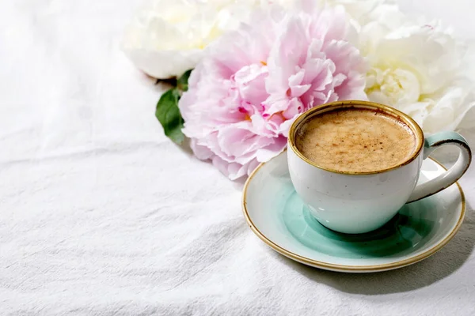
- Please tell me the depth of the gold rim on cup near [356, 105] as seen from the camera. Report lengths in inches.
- approx. 24.9 in
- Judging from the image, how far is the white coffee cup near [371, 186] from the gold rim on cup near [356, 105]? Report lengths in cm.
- approx. 8.4 cm
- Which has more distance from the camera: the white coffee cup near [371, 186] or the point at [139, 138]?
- the point at [139, 138]
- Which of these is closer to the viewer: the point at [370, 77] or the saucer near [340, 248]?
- the saucer near [340, 248]
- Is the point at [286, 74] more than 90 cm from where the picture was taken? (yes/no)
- no
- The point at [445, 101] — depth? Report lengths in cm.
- approx. 68.6 cm
